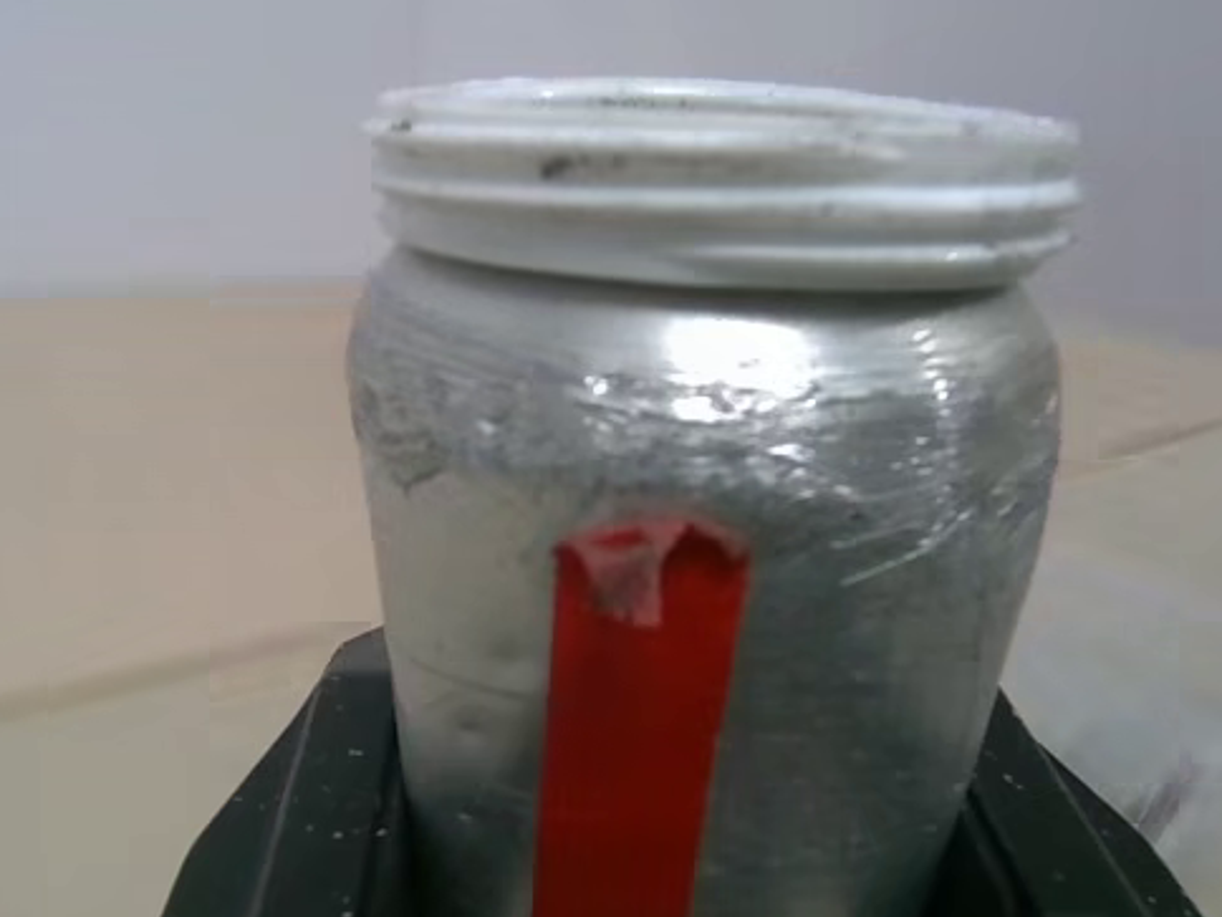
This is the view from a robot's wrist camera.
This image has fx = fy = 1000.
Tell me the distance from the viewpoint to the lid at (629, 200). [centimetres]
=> About 5.2 cm.
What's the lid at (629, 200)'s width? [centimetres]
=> The lid at (629, 200): about 1.0 cm.
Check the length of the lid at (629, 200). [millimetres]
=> It comes to about 41 mm.
